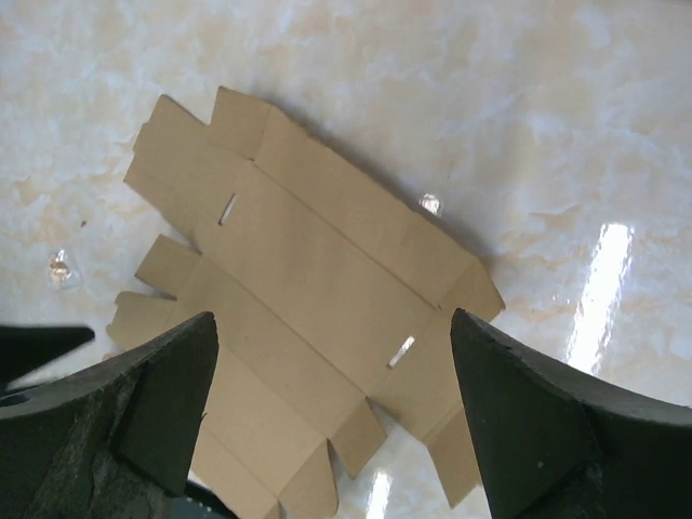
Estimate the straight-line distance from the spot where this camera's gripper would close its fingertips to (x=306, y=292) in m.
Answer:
0.180

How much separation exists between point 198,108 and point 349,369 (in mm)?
238

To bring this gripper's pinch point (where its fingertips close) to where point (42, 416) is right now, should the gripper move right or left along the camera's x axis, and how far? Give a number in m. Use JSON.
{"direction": "left", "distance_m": 0.041}

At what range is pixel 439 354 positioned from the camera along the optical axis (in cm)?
29.6

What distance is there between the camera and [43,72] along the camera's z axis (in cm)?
39.4

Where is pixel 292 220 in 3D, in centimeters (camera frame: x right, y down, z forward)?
(-4.1, -3.3, 32.2)

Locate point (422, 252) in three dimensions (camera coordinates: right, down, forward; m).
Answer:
(0.052, -0.007, 0.290)

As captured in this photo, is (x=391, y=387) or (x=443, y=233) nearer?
(x=443, y=233)

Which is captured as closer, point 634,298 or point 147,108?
point 634,298

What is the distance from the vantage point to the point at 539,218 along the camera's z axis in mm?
260

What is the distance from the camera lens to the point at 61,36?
1.245ft

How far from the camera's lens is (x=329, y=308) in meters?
0.322

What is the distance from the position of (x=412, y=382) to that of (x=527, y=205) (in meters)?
0.145

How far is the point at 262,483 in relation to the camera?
1.218 feet

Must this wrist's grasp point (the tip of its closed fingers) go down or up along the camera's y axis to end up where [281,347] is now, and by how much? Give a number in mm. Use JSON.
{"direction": "down", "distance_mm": 48}

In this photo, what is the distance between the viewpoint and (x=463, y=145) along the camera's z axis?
0.883 ft

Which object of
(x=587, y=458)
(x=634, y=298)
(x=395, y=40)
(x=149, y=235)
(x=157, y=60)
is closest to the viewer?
(x=587, y=458)

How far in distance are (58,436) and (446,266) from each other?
24.8 cm

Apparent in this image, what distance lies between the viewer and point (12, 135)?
42.4 cm

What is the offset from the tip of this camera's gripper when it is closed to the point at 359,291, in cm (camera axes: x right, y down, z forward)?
(1.4, 0.1, 16.2)

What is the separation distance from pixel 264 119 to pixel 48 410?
283 mm

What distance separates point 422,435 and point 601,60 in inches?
10.48

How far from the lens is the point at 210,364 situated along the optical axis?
0.139 m

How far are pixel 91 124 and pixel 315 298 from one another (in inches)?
10.44

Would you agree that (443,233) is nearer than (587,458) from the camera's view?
No

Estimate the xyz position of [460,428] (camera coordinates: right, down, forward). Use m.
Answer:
(0.080, 0.116, 0.295)

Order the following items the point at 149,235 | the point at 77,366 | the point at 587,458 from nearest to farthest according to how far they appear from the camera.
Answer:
1. the point at 587,458
2. the point at 149,235
3. the point at 77,366
